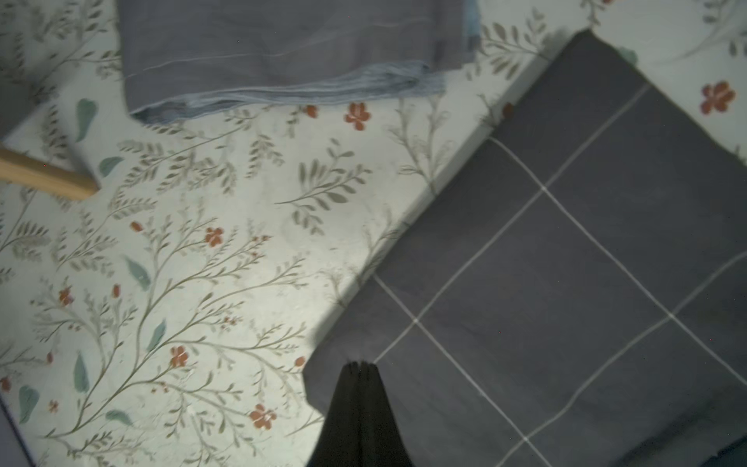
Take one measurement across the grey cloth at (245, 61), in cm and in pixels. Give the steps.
True size ≈ 20.6 cm
Edges: (122, 61), (462, 61)
Size in the image = 462 - 122 = 340 px
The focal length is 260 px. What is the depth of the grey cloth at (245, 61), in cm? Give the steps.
Depth = focal length · true size / size in the image = 260 · 20.6 / 340 = 15.8 cm
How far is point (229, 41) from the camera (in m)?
0.16
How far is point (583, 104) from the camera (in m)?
0.14
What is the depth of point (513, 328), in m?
0.15
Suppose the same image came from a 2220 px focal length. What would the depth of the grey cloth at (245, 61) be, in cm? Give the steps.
Depth = focal length · true size / size in the image = 2220 · 20.6 / 340 = 134.5 cm
